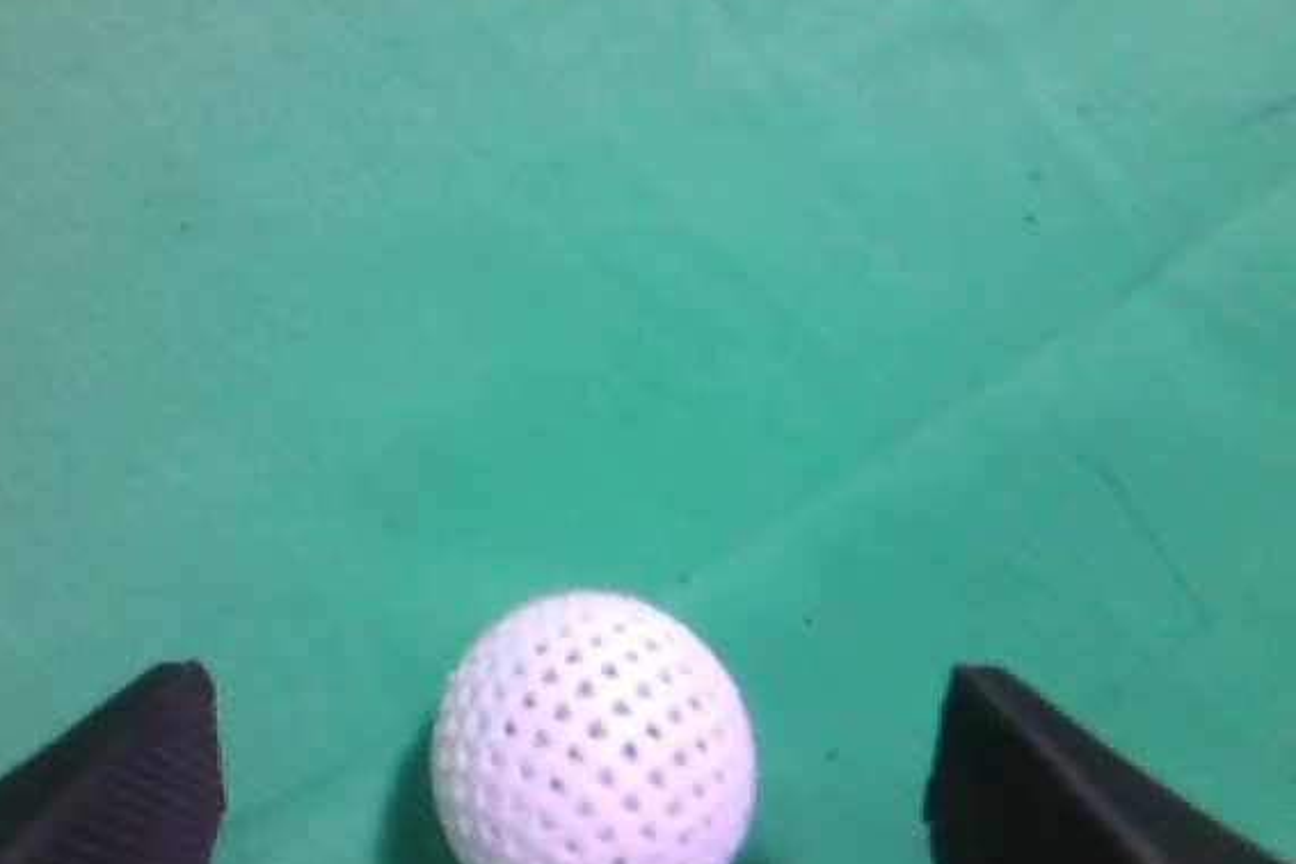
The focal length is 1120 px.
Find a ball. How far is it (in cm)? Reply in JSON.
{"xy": [597, 760], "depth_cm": 12.3}
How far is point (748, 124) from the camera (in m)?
0.164
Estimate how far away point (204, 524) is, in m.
0.159
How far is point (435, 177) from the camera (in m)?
0.161
